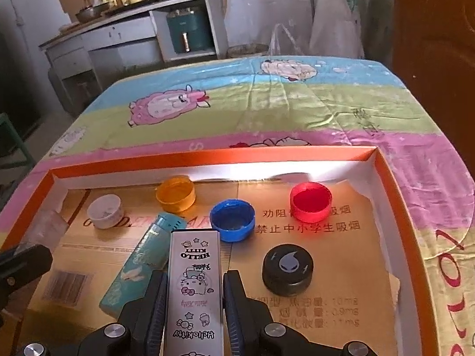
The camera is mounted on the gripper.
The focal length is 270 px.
If each half of the frame held a separate inventory, which half's inventory, left or right, would contain the red cap at (311, 199)? Answer in JSON.
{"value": "right"}
After turning the picture upside down, would the black cap at (286, 273) end up nearer the bottom edge than the white cap at (105, 211)? Answer in JSON.
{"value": "no"}
Slicing the image top to bottom at a point between the white cap at (105, 211) and the blue cap at (233, 217), would the white cap at (105, 211) be in the right or left half? Answer in JSON.
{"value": "left"}
Suppose a depth sensor read the white cap at (105, 211) as exactly as far away as the black cap at (286, 273), and the reading for the black cap at (286, 273) was accurate. Was the reading for the white cap at (105, 211) too high or too low? Answer in JSON.
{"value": "too low"}
Would swinging the camera left bring the red cap at (311, 199) closer to the middle of the image? Answer in JSON.
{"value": "no"}
If the blue cap at (233, 217) rolls and bumps the white cap at (105, 211), does the white cap at (105, 211) get pushed left or right as the camera sees it? Answer in JSON.
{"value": "left"}
